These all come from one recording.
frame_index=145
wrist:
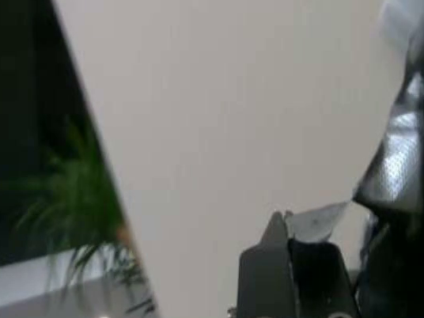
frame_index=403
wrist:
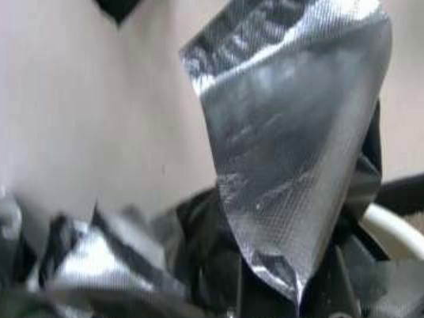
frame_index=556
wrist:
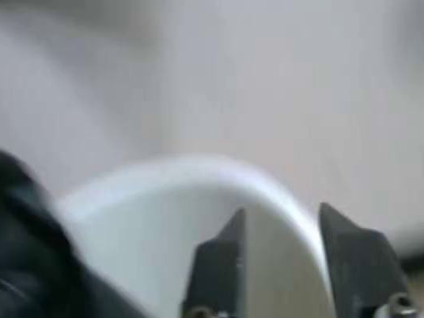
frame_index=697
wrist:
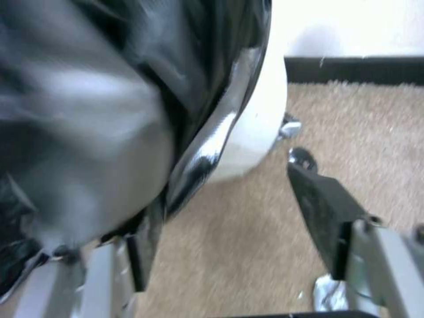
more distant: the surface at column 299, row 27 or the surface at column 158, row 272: The surface at column 299, row 27.
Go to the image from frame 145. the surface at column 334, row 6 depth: 29 cm.
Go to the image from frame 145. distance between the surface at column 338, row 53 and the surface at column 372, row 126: 5 cm.
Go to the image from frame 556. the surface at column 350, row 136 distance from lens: 43 cm.
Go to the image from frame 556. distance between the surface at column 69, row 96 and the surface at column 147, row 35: 10 cm.
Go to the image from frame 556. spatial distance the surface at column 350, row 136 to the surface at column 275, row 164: 9 cm.
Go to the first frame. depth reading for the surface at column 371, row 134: 27 cm.
